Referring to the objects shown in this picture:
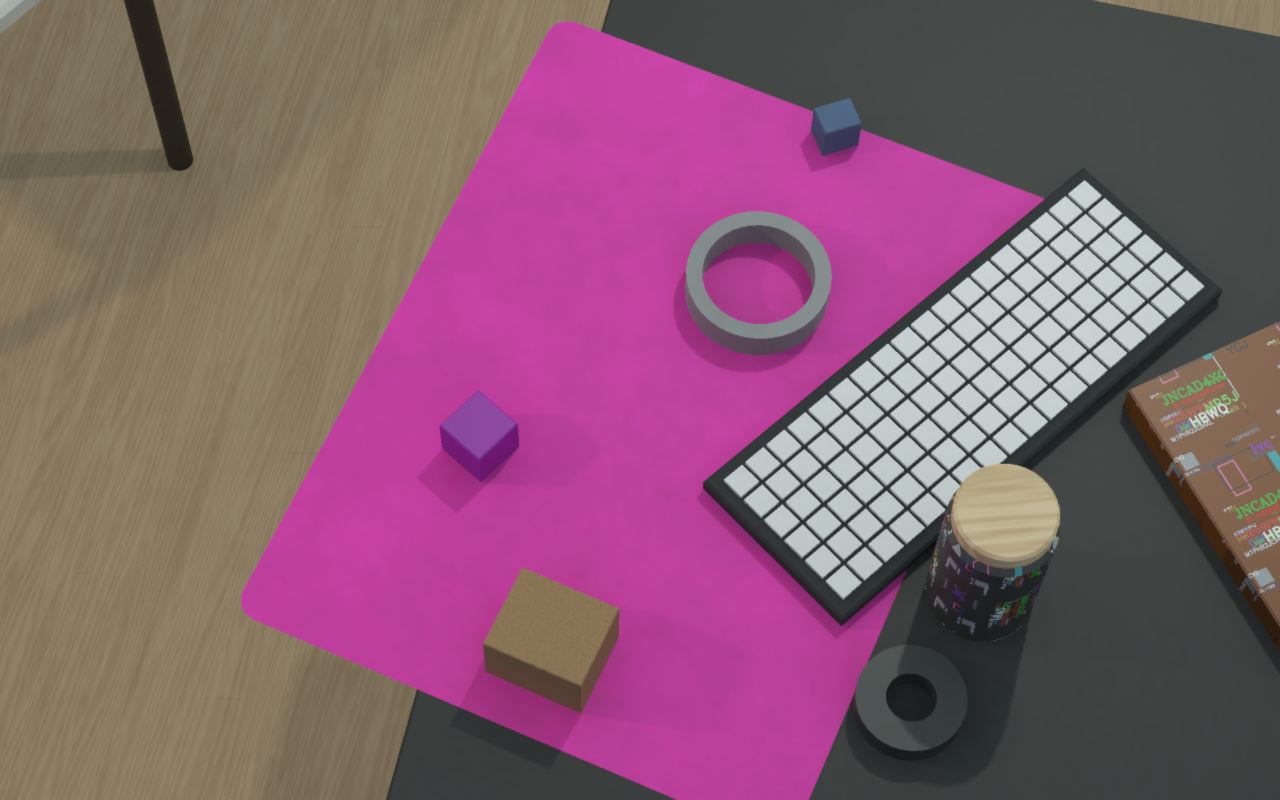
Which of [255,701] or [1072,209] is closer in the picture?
[1072,209]

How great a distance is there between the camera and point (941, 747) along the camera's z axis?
5.480 ft

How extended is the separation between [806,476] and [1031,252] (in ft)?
0.755

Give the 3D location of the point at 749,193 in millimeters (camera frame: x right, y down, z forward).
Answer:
(76, -143, 1858)

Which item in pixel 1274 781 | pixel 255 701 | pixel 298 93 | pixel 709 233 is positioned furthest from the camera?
pixel 298 93

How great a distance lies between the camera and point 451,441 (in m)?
1.740

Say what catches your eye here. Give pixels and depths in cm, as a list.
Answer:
- keyboard [960, 392]: 177.3 cm

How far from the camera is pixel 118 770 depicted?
2.600 metres

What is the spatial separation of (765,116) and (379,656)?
18.81 inches

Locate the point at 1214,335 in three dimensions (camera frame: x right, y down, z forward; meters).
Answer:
(0.388, -0.044, 1.815)

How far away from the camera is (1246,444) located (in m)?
1.753

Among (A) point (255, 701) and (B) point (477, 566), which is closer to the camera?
(B) point (477, 566)

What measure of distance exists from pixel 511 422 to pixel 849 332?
243 mm

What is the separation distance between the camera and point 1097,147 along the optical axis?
188.0 cm

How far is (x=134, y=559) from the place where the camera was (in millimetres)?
2698

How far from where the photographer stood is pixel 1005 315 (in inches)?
70.98

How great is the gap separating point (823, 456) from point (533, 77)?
14.16 inches

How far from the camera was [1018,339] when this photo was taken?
70.67 inches
